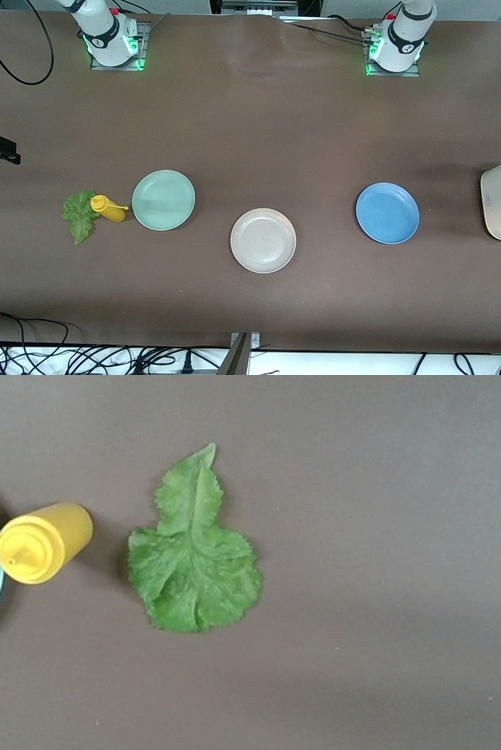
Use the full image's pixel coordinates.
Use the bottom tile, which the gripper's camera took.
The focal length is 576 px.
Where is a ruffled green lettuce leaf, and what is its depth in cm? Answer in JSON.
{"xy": [196, 554], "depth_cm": 51.9}
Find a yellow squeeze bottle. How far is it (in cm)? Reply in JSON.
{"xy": [40, 541], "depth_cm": 38.4}
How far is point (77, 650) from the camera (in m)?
0.554
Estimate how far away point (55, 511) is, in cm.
45.2
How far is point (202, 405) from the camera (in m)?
0.504
